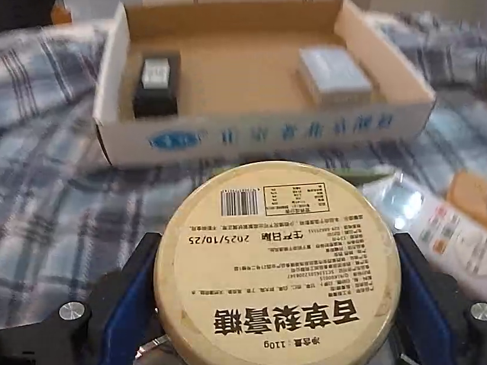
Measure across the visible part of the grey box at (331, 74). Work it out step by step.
Real span ≈ 5.5 cm
Edge pixels: (300, 79), (363, 71)
Span in the image = √((363 − 300)² + (79 − 71)²) = 64 px
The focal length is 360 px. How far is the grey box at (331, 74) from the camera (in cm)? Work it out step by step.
Distance from the camera = focal length × real span / span in the image = 360 × 5.5 / 64 = 30.9 cm
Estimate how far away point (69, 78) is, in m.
0.282
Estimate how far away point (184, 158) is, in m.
0.225
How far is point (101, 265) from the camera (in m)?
0.167
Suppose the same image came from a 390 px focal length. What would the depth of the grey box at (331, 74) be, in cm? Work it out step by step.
Distance from the camera = focal length × real span / span in the image = 390 × 5.5 / 64 = 33.5 cm
